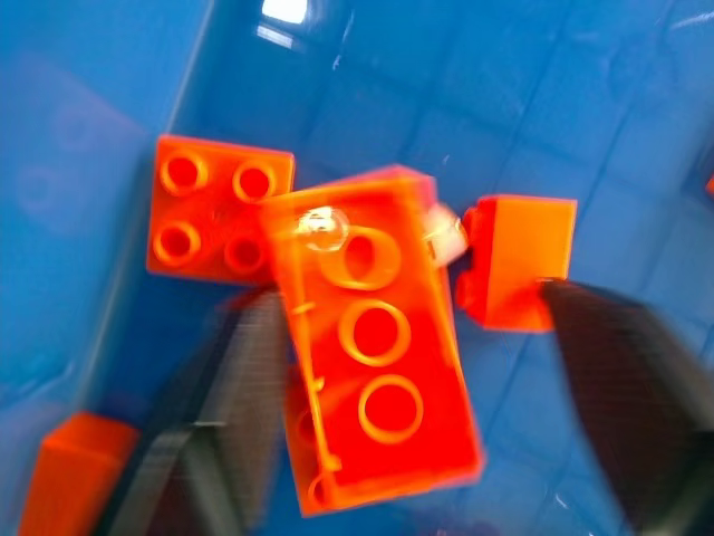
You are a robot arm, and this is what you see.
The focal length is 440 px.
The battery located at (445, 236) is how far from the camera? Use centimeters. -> 11.0 cm
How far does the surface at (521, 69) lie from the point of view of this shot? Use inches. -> 5.1 in
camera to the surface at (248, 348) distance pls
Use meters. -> 0.072 m
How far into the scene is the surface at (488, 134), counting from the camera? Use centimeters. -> 12.9 cm
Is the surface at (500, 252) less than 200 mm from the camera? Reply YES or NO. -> YES
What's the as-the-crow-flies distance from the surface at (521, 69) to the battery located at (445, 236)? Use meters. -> 0.061 m
